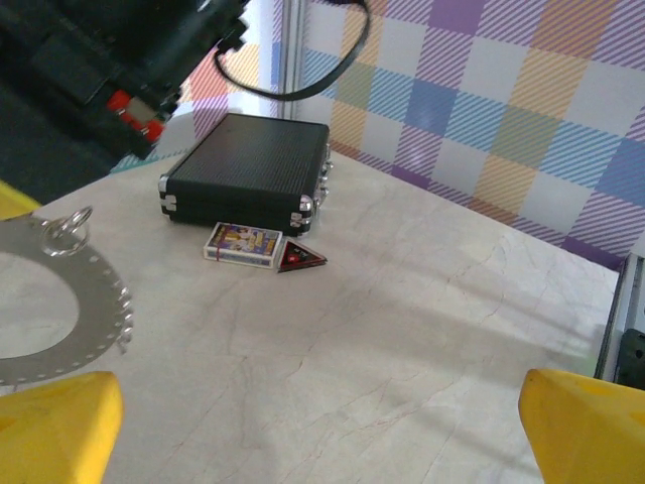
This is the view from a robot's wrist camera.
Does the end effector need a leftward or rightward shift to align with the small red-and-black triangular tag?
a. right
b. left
b
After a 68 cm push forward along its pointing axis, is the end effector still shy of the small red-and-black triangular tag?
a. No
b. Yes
a
